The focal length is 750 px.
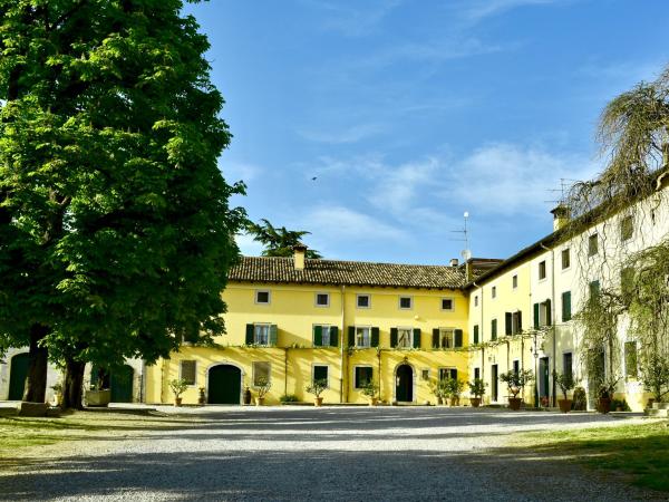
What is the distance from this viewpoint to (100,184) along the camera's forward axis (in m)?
15.3

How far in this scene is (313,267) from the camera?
49.1 metres

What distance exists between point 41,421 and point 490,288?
30.7 metres

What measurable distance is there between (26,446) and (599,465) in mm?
9110

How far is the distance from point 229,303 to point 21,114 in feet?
104

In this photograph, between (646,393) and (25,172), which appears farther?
(646,393)

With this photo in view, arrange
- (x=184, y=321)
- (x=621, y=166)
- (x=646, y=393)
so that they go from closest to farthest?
(x=621, y=166) → (x=184, y=321) → (x=646, y=393)

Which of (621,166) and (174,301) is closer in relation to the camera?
(621,166)

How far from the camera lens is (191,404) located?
43.6 metres

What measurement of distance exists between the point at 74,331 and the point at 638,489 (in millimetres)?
11278

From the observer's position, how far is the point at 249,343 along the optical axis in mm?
46062

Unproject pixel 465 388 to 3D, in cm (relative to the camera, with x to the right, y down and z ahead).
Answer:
(825, 867, 4725)

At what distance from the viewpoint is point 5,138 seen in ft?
48.5

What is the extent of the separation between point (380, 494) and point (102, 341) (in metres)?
11.5

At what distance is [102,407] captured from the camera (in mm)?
26328

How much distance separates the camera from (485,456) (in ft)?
40.9

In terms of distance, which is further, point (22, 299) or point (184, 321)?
point (184, 321)

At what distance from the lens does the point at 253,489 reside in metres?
8.41

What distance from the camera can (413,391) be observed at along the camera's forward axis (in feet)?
155

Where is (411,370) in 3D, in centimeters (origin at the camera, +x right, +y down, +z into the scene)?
(491, 760, 4759)

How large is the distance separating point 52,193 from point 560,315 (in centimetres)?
2401

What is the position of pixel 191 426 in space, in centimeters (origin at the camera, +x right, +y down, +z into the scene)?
(-388, 476, 2033)

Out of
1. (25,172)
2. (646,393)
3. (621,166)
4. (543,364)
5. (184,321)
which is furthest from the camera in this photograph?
(543,364)
